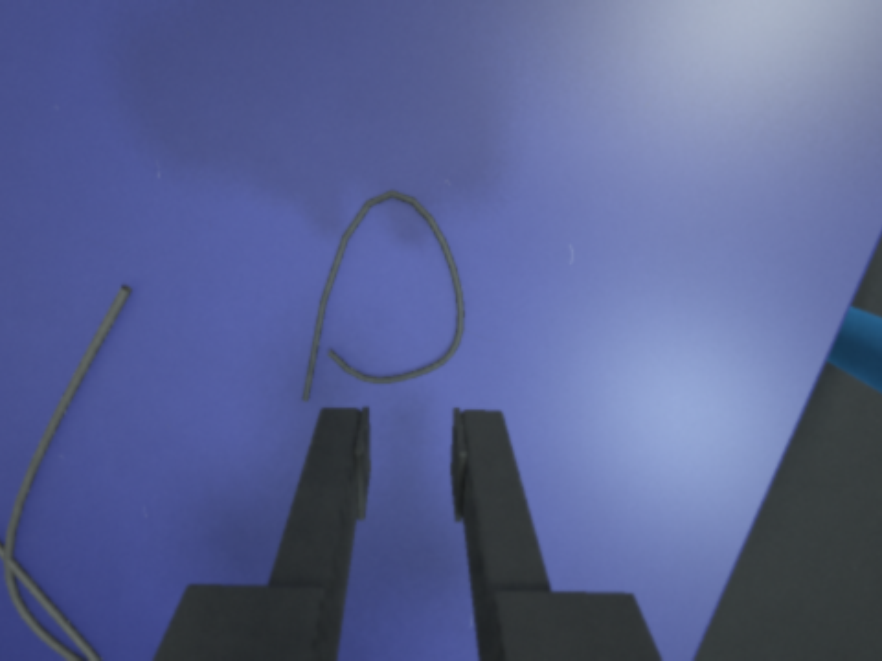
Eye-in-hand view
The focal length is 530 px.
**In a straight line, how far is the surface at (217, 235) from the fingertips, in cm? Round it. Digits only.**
16

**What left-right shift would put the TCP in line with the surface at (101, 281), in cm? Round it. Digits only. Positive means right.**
-16

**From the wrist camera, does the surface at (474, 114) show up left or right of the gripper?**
right

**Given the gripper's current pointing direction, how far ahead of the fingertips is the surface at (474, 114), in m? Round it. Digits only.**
0.12

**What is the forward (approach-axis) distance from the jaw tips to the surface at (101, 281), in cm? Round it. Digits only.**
14

